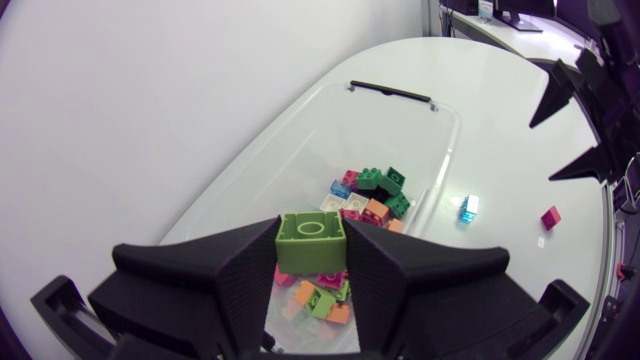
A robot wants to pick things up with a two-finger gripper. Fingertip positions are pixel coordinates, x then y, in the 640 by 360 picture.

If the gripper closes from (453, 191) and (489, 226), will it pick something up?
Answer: No

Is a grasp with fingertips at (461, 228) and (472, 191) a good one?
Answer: Yes

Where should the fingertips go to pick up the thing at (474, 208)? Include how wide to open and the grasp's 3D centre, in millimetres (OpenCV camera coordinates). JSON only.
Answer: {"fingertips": [[455, 202], [480, 212]], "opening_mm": 49, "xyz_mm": [253, 71, 295]}

